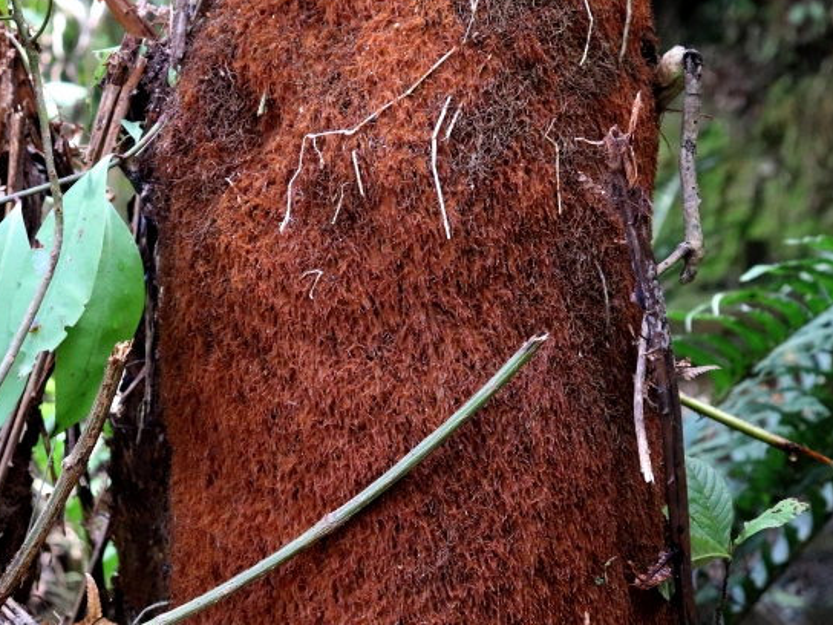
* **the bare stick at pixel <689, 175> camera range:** 69.4 cm
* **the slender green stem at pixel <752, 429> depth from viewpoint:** 74.4 cm
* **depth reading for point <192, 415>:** 71.0 cm
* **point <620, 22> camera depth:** 72.5 cm
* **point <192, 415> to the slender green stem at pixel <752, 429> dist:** 30.7 cm
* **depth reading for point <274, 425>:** 66.8 cm
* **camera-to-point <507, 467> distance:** 64.1 cm
